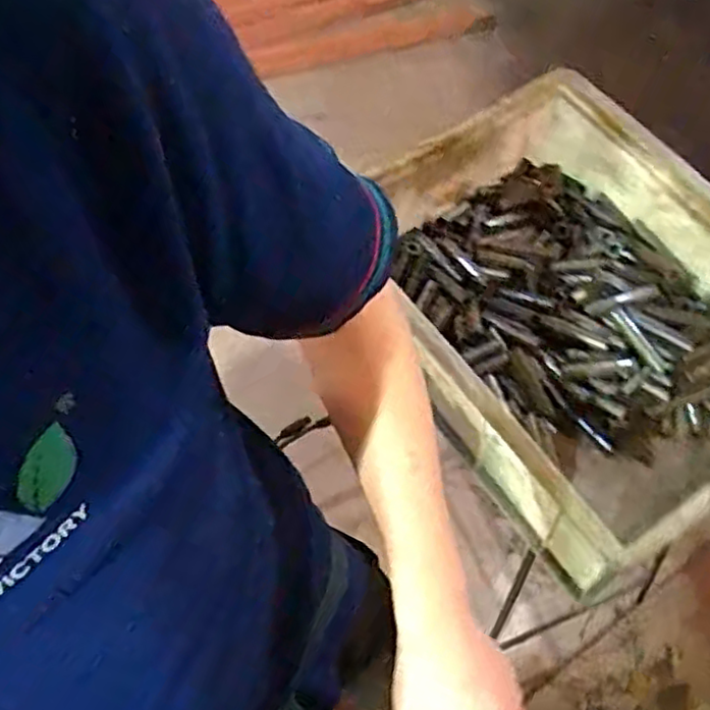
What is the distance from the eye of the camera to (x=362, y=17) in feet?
8.16

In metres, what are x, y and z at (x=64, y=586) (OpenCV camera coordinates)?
(-0.091, 0.074, 0.228)

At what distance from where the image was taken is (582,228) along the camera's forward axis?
76.3 cm

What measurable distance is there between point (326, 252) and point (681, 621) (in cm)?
127.9

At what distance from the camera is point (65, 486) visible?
0.20m

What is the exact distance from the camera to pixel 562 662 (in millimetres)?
1189

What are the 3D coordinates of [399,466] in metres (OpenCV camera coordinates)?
(0.027, 0.063, 0.388)

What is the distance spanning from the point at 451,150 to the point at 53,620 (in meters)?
0.64

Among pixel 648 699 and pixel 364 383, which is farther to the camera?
pixel 648 699

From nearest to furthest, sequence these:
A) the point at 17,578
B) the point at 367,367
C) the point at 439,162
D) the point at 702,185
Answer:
the point at 17,578, the point at 367,367, the point at 702,185, the point at 439,162

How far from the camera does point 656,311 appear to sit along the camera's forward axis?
2.273 feet

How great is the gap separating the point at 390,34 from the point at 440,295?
2036 mm

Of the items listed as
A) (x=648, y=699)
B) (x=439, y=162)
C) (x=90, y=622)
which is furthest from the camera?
(x=648, y=699)

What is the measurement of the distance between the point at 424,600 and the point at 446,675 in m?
0.04

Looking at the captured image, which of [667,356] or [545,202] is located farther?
[545,202]

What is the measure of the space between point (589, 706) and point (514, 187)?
924mm

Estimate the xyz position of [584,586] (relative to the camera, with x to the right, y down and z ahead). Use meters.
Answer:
(0.217, 0.218, 0.620)

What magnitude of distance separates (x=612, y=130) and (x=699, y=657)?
1032 millimetres

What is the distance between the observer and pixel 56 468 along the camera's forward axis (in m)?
0.20

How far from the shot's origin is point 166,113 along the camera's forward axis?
0.637ft

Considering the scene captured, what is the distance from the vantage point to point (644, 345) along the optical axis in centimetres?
68.5

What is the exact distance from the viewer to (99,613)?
10.03 inches

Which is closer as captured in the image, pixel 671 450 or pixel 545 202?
pixel 671 450
